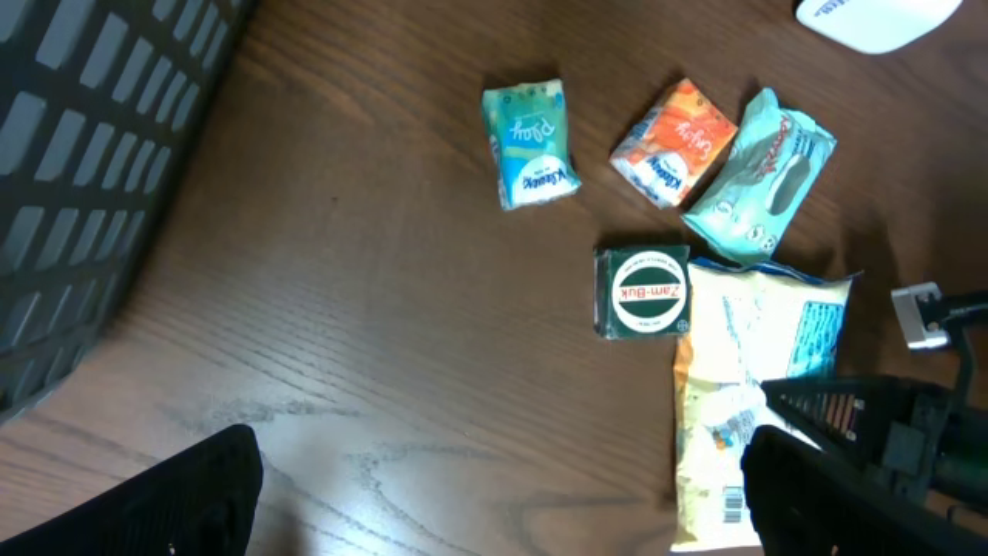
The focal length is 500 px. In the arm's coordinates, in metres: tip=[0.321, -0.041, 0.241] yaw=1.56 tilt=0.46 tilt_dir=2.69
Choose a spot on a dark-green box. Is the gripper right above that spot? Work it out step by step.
Dark-green box: at (642, 275)
Going straight down, the gripper lands at: (419, 312)
Error right in the picture ≈ 0.149 m
Error up in the picture ≈ 0.027 m
Picture right, in the arm's axes = (cos(yaw), sin(yaw)) = (cos(1.56), sin(1.56)) = (0.011, 1.000)
Picture up, in the arm's axes = (-sin(yaw), cos(yaw)) = (-1.000, 0.011)
Move = error right × picture right + error up × picture up = 0.149 × (0.011, 1.000) + 0.027 × (-1.000, 0.011) = (-0.025, 0.149) m
New position = tip + move = (0.321, -0.041) + (-0.025, 0.149) = (0.296, 0.108) m
Distance to move = √((-0.025)² + 0.149²) = 0.151 m
Lined up (within 0.02 m)? 0.151 ≥ 0.02, so no
